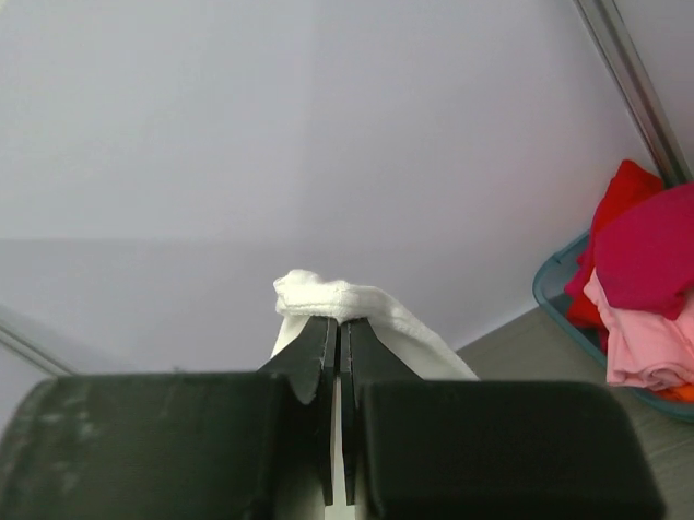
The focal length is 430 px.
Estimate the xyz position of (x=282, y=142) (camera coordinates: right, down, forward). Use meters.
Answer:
(-0.103, -0.187, 0.681)

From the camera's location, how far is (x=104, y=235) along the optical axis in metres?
0.78

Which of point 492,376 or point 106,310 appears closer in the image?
point 492,376

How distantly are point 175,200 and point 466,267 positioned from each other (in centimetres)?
53.0

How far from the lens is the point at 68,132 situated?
2.239 feet

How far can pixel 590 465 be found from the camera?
0.101 feet

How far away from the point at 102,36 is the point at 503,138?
0.61 m

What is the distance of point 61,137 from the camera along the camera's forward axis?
2.253 ft

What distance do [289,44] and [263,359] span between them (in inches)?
24.34

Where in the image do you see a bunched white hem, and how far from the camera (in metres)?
(325, 296), 0.134 metres

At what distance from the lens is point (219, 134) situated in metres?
0.68

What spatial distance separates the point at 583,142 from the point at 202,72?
0.59 meters

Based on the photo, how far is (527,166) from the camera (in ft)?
2.27

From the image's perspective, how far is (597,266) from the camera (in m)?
0.61

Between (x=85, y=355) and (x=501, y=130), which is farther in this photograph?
(x=85, y=355)

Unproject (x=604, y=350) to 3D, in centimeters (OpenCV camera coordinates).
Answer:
(35.4, 12.4, 58.1)

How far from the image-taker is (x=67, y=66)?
632 mm

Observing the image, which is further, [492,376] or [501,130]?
[492,376]

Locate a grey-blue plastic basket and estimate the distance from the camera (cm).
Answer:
(554, 298), 72.1 cm
